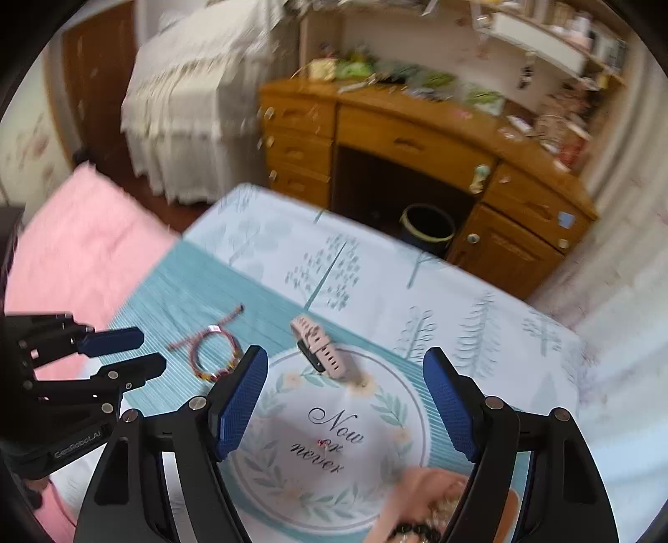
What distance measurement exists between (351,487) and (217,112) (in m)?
1.131

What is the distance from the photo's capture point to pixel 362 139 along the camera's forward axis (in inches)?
27.31

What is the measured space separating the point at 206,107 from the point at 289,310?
3.249ft

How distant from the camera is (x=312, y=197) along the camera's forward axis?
38.93 inches

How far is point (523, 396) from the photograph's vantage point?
254mm

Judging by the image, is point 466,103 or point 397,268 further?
point 466,103

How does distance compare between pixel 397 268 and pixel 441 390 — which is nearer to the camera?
pixel 441 390

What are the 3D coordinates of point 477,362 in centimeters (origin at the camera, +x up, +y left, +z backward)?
(-9.4, -16.5, -27.9)

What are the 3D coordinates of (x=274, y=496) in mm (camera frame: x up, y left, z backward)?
(-208, 71, -184)

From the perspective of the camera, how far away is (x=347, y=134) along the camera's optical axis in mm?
702

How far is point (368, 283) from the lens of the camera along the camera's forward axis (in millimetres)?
330

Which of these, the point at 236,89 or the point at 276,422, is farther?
the point at 236,89

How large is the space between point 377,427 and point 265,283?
0.715ft

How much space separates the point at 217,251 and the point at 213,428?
1.086 ft

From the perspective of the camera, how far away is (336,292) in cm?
32.0

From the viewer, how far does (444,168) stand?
24.84 inches

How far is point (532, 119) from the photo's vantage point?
678 millimetres

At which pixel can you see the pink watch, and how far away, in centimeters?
(320, 349), 22.7 centimeters
